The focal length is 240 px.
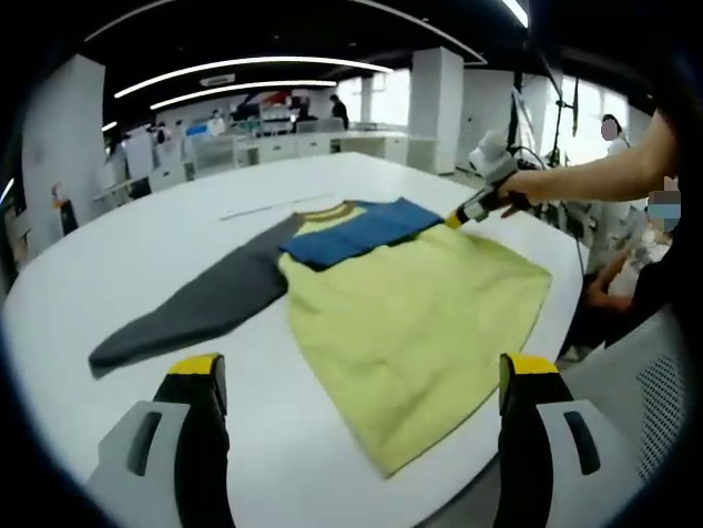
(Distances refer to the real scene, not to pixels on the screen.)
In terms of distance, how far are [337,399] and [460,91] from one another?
5.21m

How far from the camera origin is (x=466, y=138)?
163.38 inches

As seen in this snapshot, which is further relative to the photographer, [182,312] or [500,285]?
[500,285]

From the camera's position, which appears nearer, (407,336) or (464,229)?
(407,336)

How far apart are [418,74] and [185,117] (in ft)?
19.02

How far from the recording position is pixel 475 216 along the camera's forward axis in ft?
1.17

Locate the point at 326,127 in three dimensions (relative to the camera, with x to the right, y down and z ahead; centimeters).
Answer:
(-45.0, -234.5, 354.9)

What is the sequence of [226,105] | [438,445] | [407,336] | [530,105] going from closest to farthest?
[438,445] → [407,336] → [530,105] → [226,105]

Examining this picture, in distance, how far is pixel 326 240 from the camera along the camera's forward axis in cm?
36.3

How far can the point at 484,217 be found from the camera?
353 millimetres

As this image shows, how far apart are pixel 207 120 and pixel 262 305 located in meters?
6.84

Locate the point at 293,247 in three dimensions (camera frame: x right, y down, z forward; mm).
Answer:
(-86, -24, 341)

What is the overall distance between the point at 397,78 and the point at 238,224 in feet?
19.89

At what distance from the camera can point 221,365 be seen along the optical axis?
95 mm

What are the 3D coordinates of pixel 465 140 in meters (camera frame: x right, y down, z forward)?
(2.464, -2.695, 4.196)

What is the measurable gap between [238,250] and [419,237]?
30.0 centimetres

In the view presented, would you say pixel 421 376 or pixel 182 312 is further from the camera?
pixel 182 312

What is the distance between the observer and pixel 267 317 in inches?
9.57

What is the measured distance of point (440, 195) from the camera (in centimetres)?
60.3

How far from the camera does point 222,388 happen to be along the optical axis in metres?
0.09

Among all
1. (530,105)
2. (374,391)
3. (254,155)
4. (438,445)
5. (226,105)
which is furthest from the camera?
(226,105)

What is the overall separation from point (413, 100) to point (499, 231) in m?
4.73

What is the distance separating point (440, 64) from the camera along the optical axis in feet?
9.52
